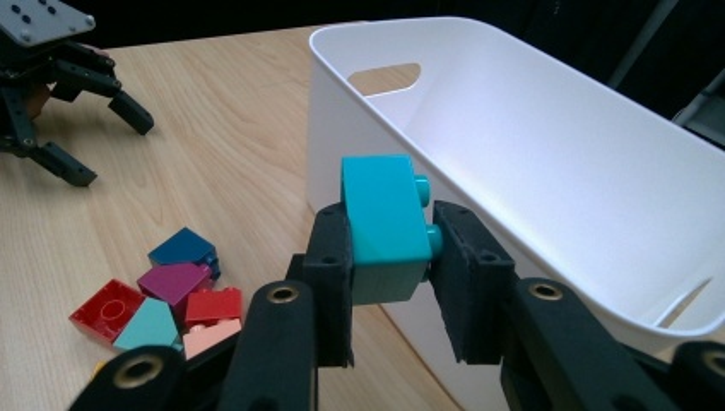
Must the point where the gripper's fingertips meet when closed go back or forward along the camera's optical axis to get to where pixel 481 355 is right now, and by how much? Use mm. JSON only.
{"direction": "back", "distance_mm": 34}

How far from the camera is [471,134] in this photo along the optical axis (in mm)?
359

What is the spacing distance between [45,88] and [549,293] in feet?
1.36

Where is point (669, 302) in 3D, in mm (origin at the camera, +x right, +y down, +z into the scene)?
(195, 60, 233)

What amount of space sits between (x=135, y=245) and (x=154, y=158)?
104mm

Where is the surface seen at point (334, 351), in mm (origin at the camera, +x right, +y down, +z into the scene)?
(-5, 29, 74)

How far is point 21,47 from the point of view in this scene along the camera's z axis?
0.856 feet

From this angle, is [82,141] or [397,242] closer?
[397,242]

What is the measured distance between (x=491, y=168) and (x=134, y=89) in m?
0.40

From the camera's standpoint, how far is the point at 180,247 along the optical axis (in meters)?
0.25

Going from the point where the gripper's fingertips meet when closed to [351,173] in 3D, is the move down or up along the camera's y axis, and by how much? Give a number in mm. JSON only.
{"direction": "up", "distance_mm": 18}

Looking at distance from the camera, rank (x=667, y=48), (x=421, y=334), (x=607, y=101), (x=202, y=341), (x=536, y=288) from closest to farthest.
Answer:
(x=536, y=288)
(x=202, y=341)
(x=421, y=334)
(x=607, y=101)
(x=667, y=48)

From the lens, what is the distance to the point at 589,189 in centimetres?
28.8

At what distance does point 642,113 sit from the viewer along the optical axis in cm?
24.7

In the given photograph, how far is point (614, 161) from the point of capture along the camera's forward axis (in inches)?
10.56

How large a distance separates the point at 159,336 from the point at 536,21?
1.64m

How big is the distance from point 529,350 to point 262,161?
33.9cm

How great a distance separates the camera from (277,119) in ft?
1.39

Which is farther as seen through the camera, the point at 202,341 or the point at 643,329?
the point at 202,341

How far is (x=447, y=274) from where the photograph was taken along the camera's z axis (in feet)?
0.29

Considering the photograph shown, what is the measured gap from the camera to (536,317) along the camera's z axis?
0.203 feet

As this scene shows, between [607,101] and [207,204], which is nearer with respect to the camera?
[607,101]

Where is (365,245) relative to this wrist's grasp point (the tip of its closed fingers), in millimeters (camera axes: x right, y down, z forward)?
(-8, 1, -21)

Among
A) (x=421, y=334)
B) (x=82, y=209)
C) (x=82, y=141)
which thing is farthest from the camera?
(x=82, y=141)

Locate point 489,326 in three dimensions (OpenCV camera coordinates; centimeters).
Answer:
(2.7, 2.5, 7.6)

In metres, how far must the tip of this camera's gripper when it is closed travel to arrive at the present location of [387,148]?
0.09

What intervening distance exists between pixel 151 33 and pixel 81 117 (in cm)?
69.0
